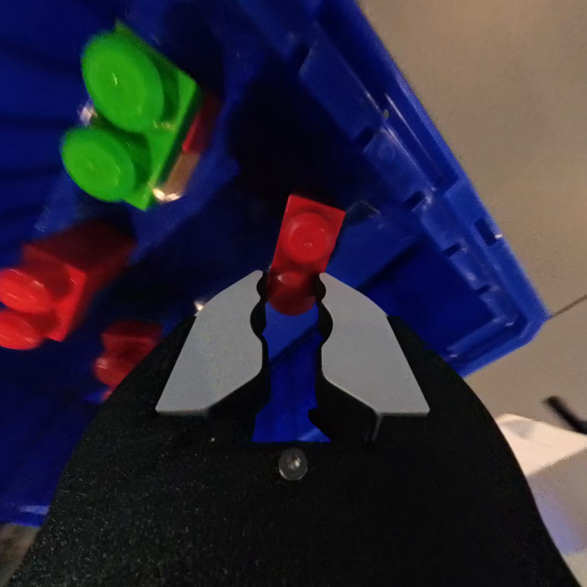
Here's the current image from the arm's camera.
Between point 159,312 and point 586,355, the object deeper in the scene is point 586,355.
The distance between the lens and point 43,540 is 4.2 centimetres.
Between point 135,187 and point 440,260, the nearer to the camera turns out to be point 135,187.
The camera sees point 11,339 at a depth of 13.8 centimetres.
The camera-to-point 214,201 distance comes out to 18.0 centimetres.
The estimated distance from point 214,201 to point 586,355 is 44.6 centimetres.
